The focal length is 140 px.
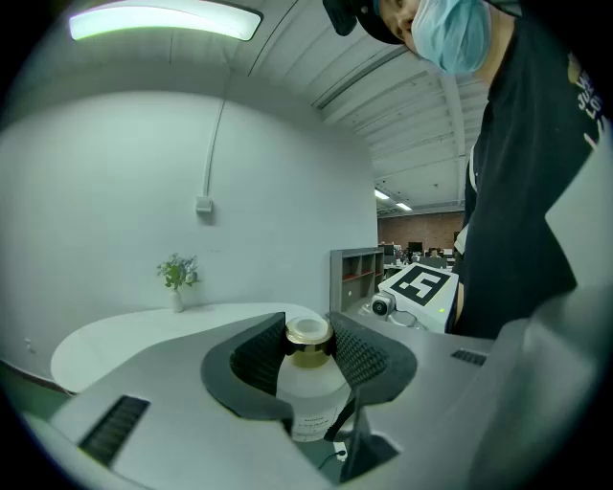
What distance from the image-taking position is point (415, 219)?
496.1 centimetres

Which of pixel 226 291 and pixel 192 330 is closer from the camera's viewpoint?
pixel 192 330

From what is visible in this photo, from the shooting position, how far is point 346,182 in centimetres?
160.6

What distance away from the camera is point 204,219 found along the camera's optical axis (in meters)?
0.766

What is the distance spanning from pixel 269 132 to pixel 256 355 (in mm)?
1409

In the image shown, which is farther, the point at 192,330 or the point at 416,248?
the point at 416,248

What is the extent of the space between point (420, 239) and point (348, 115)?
5375 mm

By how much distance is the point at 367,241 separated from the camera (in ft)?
6.077

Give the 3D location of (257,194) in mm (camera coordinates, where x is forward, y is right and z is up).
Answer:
(974, -363, 352)

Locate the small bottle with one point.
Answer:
(311, 383)

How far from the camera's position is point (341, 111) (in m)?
1.210

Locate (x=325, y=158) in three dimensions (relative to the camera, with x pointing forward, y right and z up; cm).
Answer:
(140.1, 18.4, 91.0)

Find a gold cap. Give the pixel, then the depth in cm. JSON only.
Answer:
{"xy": [308, 332], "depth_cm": 9.6}

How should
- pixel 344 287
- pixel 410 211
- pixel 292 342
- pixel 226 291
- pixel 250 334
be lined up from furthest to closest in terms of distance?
pixel 410 211 > pixel 344 287 > pixel 226 291 > pixel 292 342 > pixel 250 334

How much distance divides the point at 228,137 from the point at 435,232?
21.623 ft

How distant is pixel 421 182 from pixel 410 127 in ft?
8.240

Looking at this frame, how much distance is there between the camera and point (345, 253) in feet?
4.442

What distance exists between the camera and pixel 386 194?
3.992 meters

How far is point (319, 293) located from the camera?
4.328 feet
